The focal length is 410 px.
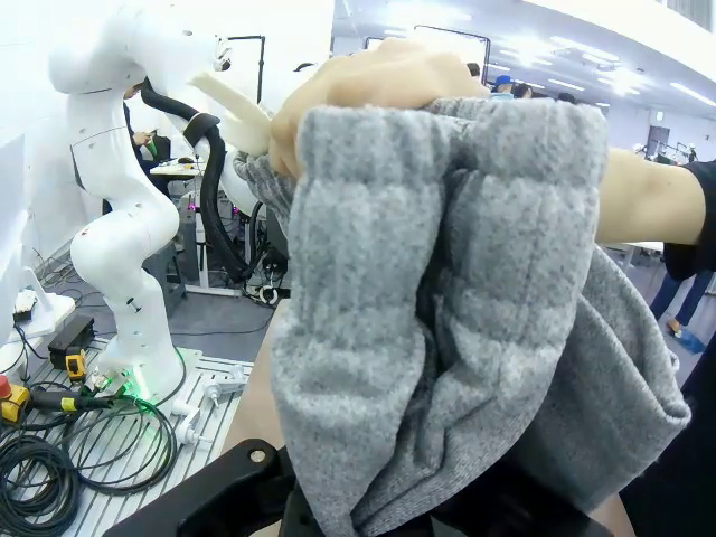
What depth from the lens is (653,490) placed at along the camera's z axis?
407 millimetres

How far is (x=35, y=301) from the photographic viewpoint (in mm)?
812

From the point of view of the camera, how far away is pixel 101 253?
55.2 cm

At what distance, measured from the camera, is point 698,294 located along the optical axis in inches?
91.89

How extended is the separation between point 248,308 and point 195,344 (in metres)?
0.47

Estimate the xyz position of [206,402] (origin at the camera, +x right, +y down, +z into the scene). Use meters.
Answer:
(-0.307, 0.248, 0.755)

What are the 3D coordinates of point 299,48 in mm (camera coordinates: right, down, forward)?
(-540, -2106, 3268)

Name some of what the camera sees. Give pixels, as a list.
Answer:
- waistband [448, 312]

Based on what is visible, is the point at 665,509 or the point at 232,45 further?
the point at 232,45

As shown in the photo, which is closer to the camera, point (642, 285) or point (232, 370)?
point (232, 370)

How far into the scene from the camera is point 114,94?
579mm

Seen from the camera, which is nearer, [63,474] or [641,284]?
[63,474]

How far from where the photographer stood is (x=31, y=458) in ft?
1.68

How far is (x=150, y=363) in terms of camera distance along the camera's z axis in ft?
2.37

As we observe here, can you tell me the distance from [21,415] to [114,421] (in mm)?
216

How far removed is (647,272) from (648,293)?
25.10 inches

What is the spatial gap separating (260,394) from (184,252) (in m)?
2.20

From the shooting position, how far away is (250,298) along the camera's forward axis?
261.8 centimetres
